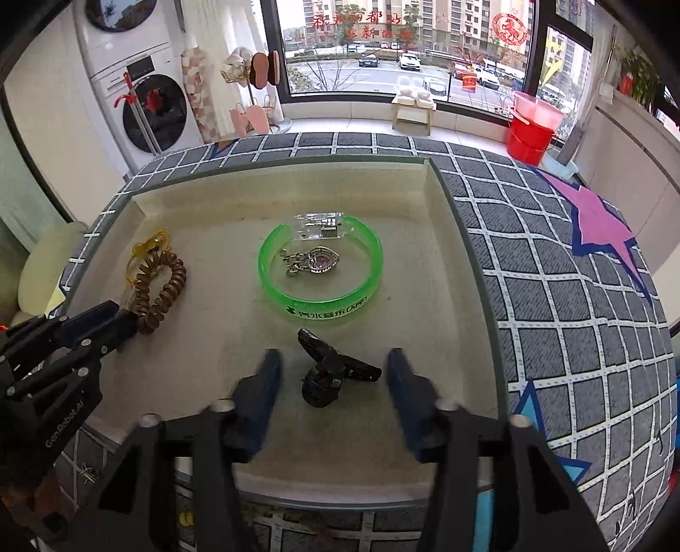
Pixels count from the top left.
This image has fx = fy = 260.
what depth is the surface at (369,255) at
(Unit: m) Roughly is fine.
0.16 m
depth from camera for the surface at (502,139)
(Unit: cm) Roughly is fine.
133 cm
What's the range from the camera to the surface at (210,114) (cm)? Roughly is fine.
135 cm
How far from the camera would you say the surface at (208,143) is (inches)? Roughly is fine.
58 in
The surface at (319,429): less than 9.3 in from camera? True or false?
true
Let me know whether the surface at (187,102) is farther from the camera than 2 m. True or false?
false
